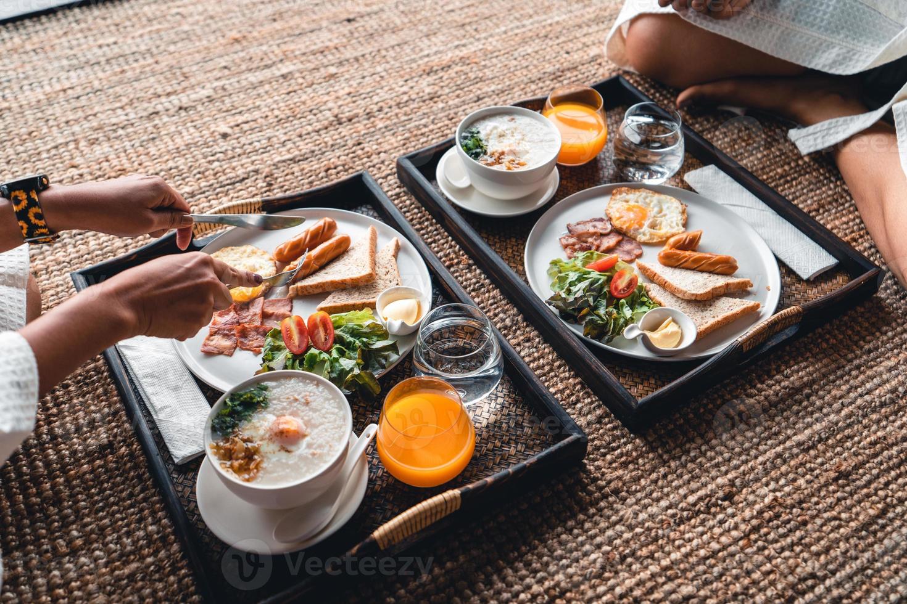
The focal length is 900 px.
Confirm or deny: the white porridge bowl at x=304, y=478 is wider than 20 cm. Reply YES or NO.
NO
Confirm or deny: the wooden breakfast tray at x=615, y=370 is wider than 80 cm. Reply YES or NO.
NO
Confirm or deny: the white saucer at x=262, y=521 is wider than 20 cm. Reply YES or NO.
NO
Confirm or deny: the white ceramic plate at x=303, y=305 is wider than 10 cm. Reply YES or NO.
YES
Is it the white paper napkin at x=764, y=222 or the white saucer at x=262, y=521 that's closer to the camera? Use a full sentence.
Between the white paper napkin at x=764, y=222 and the white saucer at x=262, y=521, the lens is nearest to the white saucer.
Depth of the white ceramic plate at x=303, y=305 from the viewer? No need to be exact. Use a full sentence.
Looking through the camera, the white ceramic plate at x=303, y=305 is about 0.96 m away.
